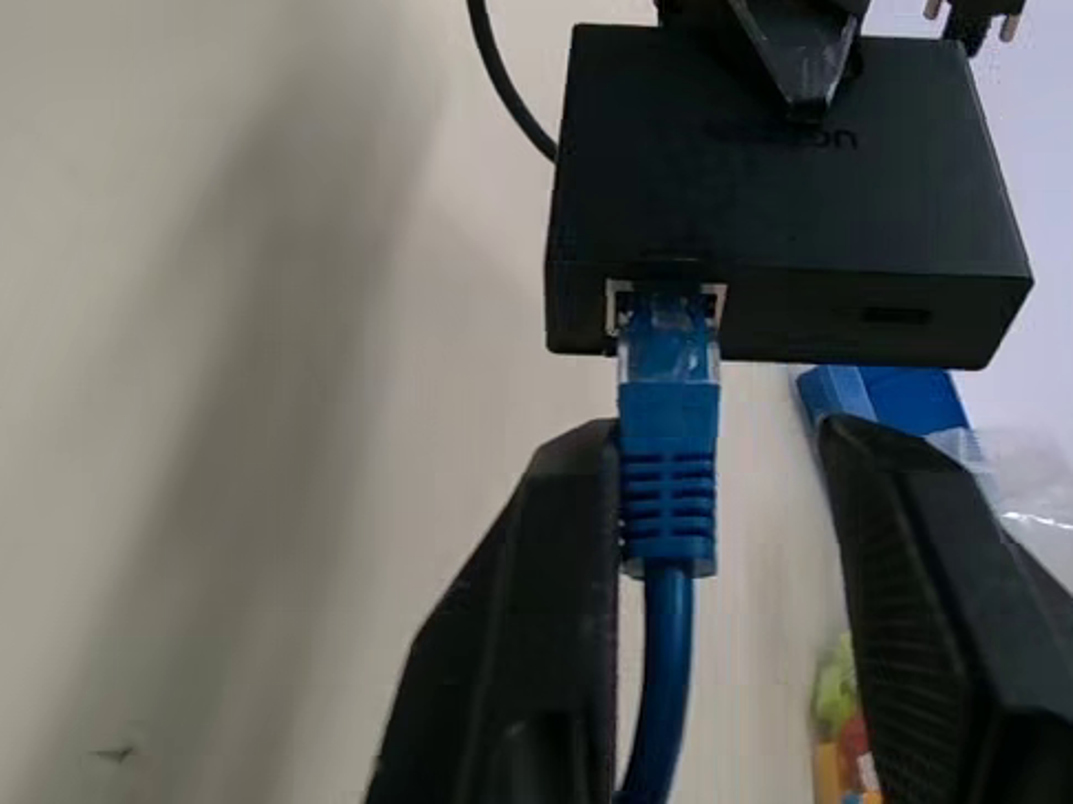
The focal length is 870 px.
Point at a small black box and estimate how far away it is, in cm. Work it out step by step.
Location: (855, 235)
Opposite edges: (555, 188), (1010, 206)
Apparent size = sqrt((1010 - 555)^2 + (206 - 188)^2) = 455 px
Actual size: about 5.8 cm
Distance from the camera = focal length * actual size / apparent size = 870 * 5.8 / 455 = 11.1 cm
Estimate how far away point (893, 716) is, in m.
0.073
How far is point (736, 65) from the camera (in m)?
0.121
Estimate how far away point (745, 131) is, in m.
0.116
